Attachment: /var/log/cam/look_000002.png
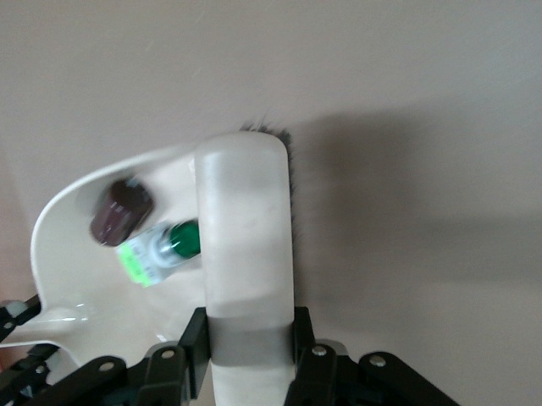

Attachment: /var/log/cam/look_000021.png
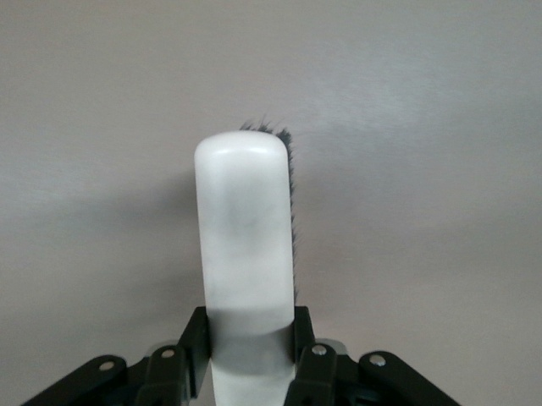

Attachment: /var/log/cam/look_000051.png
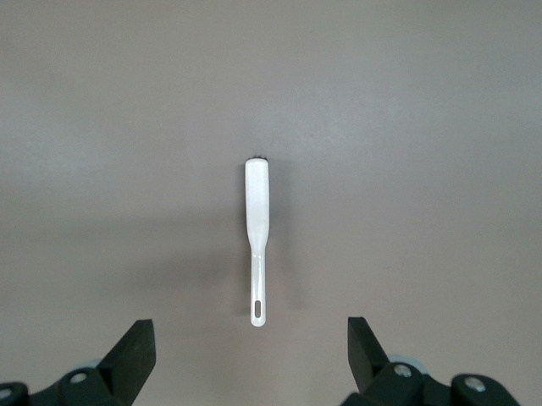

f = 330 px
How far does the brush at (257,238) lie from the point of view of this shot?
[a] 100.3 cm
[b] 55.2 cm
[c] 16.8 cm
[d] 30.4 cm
[b] 55.2 cm
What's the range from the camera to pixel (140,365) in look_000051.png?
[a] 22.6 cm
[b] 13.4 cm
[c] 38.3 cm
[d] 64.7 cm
[b] 13.4 cm
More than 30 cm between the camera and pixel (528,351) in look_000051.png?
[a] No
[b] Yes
[b] Yes
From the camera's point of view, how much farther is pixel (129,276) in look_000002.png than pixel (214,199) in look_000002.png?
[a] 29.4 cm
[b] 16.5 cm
[b] 16.5 cm
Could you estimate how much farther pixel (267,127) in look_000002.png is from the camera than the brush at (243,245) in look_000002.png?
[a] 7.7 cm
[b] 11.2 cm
[a] 7.7 cm
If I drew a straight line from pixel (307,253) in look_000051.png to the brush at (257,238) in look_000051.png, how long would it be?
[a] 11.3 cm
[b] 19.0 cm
[a] 11.3 cm
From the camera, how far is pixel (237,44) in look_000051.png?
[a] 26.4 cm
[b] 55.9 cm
[b] 55.9 cm
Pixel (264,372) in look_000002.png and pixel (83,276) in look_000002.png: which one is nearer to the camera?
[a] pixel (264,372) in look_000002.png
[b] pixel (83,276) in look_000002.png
[a] pixel (264,372) in look_000002.png
